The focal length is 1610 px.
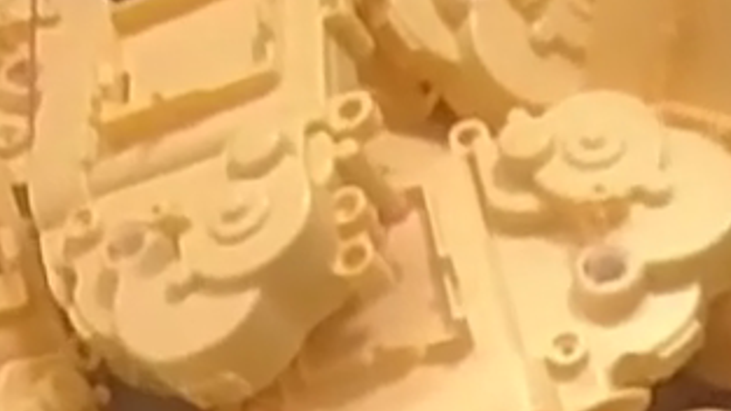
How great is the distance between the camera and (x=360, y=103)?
0.315 metres

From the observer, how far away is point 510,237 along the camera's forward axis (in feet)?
1.087

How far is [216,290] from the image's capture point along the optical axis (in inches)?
11.48

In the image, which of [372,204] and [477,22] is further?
[477,22]

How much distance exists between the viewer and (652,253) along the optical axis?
12.30 inches

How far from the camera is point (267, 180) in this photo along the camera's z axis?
29.8 centimetres

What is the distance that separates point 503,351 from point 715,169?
56 millimetres

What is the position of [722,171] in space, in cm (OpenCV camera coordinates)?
(7.1, -0.7, 32.1)

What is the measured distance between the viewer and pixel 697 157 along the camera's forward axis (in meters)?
0.322

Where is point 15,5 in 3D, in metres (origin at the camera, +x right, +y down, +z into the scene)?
(-0.089, -0.051, 0.409)

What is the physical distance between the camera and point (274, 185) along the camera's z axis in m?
0.297

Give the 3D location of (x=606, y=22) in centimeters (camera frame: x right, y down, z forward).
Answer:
(5.3, -4.0, 35.6)

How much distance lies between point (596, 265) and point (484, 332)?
0.084 feet

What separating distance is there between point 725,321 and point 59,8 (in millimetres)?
186

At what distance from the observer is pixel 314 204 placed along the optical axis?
297 millimetres

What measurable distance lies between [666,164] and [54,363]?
136 millimetres

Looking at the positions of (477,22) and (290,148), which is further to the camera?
(477,22)

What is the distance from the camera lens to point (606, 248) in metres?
0.315

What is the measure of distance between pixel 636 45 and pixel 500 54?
2.9 centimetres

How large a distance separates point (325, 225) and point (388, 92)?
0.248 feet
